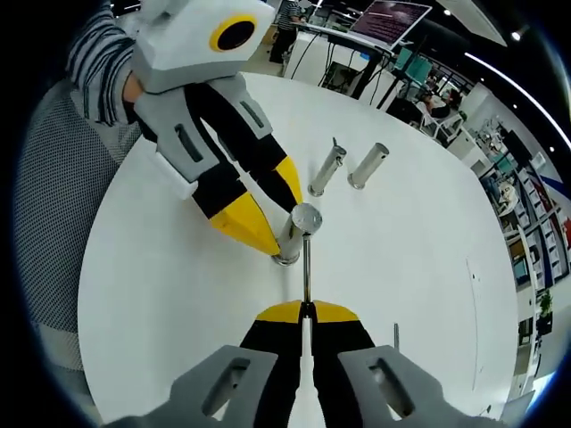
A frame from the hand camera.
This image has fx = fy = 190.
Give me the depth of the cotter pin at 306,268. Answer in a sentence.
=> The z-distance from the camera to the cotter pin at 306,268 is 123 millimeters.
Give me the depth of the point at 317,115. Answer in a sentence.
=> The z-distance from the camera to the point at 317,115 is 305 millimeters.
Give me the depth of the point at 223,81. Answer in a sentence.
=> The z-distance from the camera to the point at 223,81 is 101 millimeters.
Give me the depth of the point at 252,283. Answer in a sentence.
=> The z-distance from the camera to the point at 252,283 is 144 millimeters.
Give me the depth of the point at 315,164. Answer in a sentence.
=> The z-distance from the camera to the point at 315,164 is 232 millimeters.
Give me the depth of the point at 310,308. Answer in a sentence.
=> The z-distance from the camera to the point at 310,308 is 108 millimeters.
